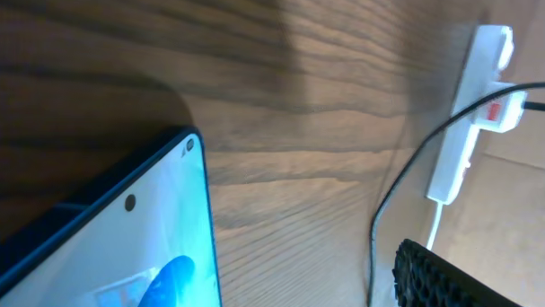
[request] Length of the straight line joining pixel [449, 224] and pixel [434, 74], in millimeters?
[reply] approximately 463 millimeters
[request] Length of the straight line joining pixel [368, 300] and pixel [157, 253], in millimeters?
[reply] approximately 300 millimeters
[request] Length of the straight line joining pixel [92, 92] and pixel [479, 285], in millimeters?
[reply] approximately 101 millimeters
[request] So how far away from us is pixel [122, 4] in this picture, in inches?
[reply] approximately 2.8 inches
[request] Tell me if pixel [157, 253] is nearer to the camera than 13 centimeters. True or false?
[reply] true
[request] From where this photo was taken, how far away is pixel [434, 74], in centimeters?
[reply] approximately 25.1 centimeters
